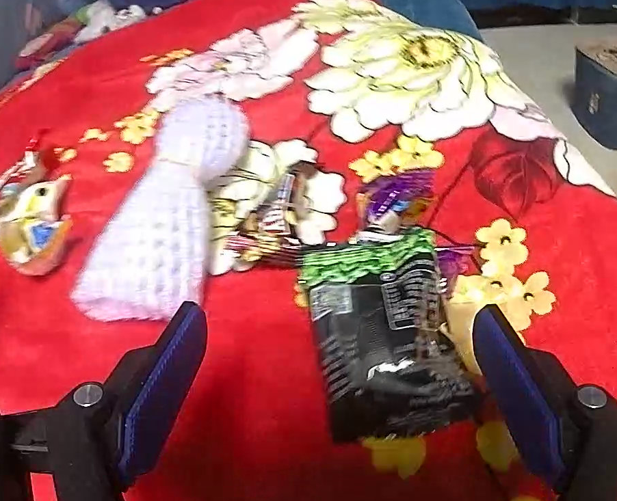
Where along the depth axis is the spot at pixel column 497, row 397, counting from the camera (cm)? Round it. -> 9
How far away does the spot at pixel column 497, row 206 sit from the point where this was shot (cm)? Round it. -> 17
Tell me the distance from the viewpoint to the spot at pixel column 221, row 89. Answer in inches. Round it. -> 12
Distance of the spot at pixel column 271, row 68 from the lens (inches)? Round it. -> 13
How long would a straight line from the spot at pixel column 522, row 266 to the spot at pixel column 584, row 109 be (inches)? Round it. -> 45
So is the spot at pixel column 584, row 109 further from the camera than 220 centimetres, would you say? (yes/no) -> No
